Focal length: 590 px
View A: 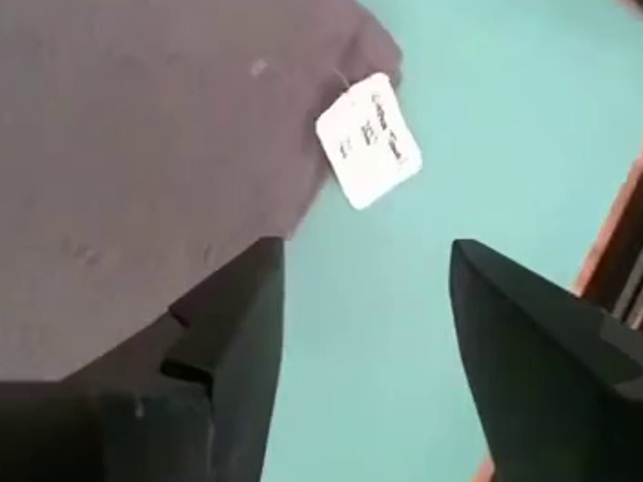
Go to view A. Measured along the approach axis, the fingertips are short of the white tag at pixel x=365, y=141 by 13.1 cm.
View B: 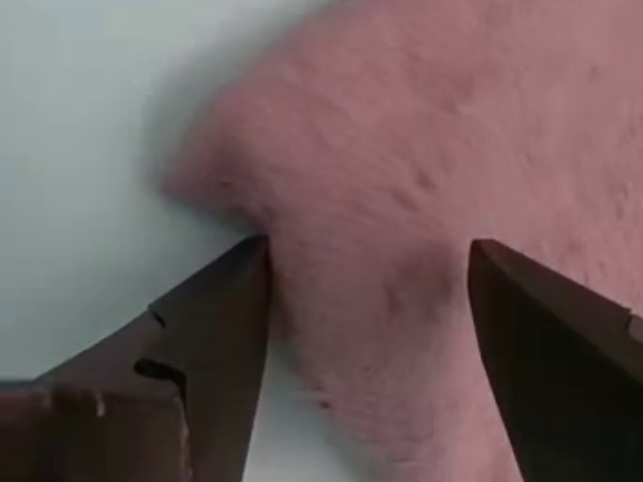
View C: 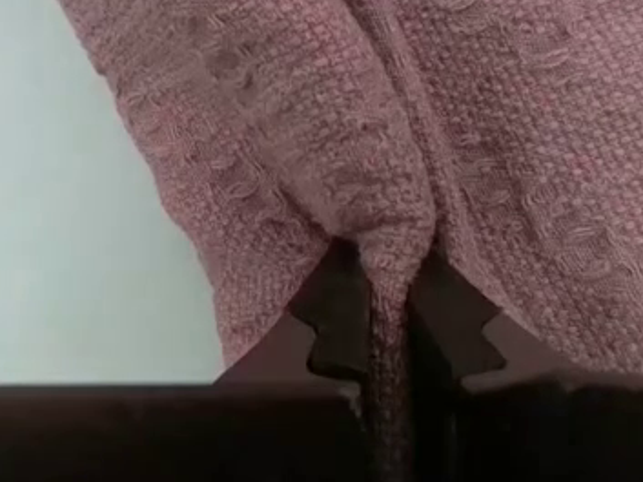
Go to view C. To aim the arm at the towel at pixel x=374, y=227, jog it 0.0 cm right and 1.2 cm up.
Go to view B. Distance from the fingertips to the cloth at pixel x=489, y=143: 4.6 cm.
